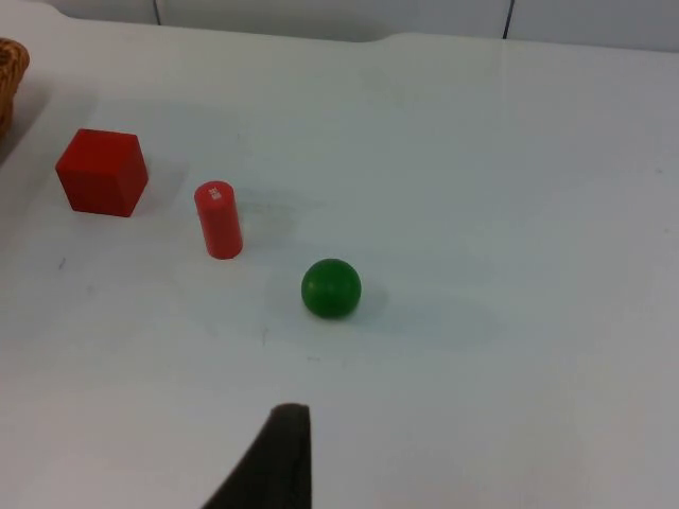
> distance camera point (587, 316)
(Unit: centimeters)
47.7 centimetres.
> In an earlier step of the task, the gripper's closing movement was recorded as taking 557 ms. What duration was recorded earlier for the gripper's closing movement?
557 ms
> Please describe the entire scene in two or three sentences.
A red cube, a red cylinder and a green ball rest on a pale, smooth surface. Part of a brown, basket-like object is visible at the upper left edge. A dark, blurred object, probably part of the gripper, intrudes at the bottom of the view.
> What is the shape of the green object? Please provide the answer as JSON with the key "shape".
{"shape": "sphere"}
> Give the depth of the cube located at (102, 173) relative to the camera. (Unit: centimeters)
50.4 centimetres.
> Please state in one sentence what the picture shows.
The picture shows three simple coloured objects on a pale surface, with part of a brown, basket-like object at the left edge.
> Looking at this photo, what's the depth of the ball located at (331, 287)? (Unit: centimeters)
45.1 centimetres.
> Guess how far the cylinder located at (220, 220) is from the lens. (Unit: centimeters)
47.7 centimetres.
